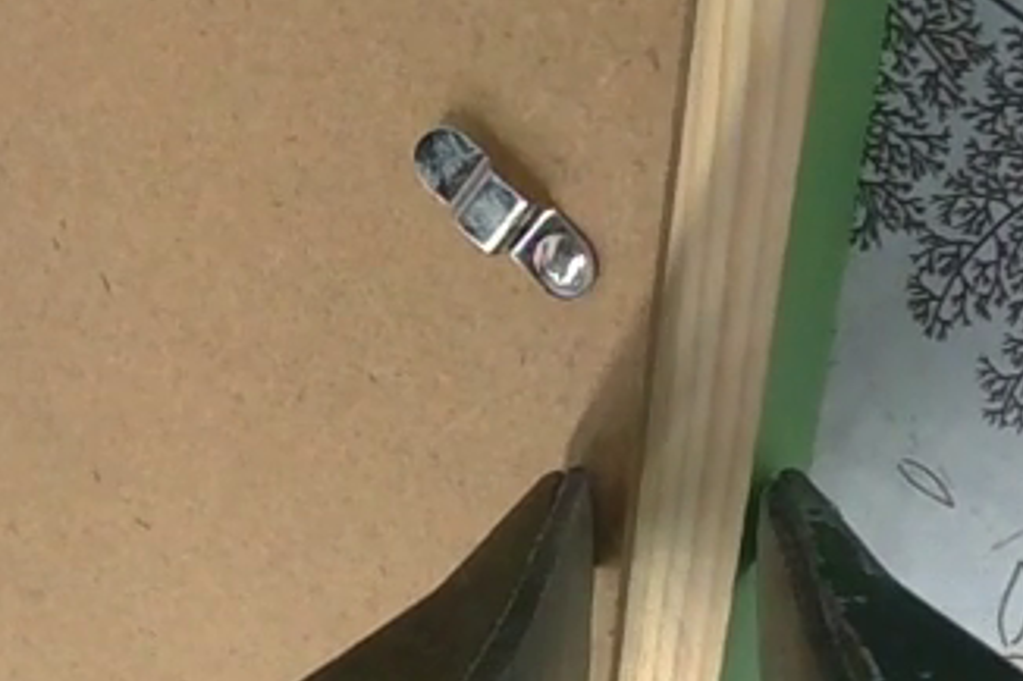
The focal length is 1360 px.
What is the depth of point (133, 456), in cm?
19.1
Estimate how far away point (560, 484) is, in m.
0.136
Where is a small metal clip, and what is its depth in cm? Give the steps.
Pixel: (513, 224)
Edge pixels: (419, 147), (588, 287)
Size in pixels = sqrt((588 - 419)^2 + (287 - 147)^2) = 219 px
True size: about 2.5 cm
Distance = focal length * true size / size in pixels = 1360 * 2.5 / 219 = 15.5 cm
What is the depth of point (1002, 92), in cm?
13.7
